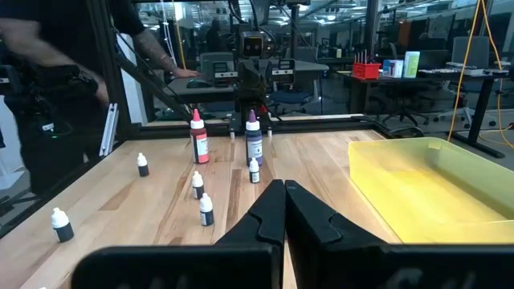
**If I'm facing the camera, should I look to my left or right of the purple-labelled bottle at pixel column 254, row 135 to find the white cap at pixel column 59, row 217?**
right

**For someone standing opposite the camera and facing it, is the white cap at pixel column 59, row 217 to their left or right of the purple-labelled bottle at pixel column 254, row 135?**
right

